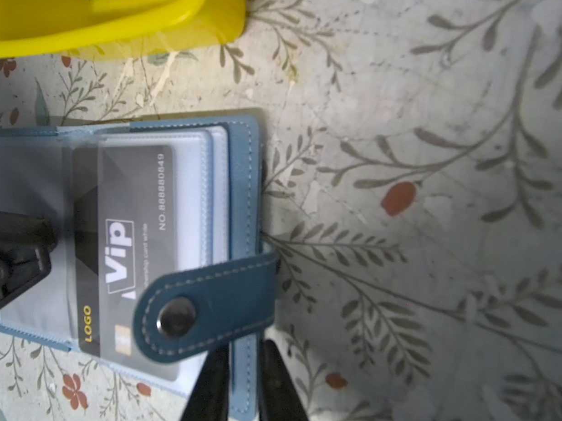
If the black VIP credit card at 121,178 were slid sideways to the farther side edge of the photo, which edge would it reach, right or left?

Right

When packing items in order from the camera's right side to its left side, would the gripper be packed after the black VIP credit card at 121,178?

No

